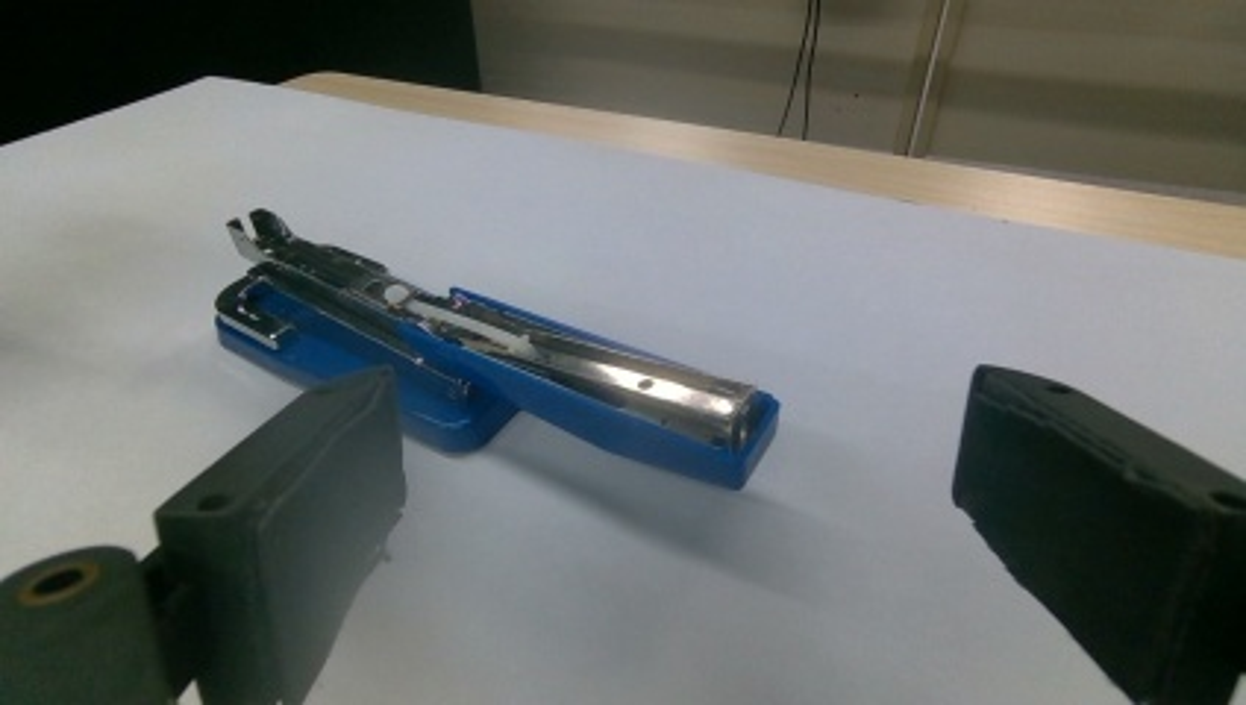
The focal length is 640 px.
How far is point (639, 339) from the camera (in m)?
0.23
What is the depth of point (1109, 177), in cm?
119.8
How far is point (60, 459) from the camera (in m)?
0.20
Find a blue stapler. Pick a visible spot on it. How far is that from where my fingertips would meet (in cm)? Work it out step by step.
Where the fingertips would meet: pixel (672, 388), depth: about 11.2 cm
Blue stapler: pixel (318, 315), depth: about 22.0 cm
Ahead = object depth - fingertip depth = 22.0 - 11.2 = 10.8 cm
Right of the fingertips: about -11.3 cm
Down from the fingertips: about -1.9 cm
Total distance = sqrt(ahead^2 + right^2 + down^2) = sqrt(10.8^2 + (-11.3)^2 + (-1.9)^2) = 15.7 cm
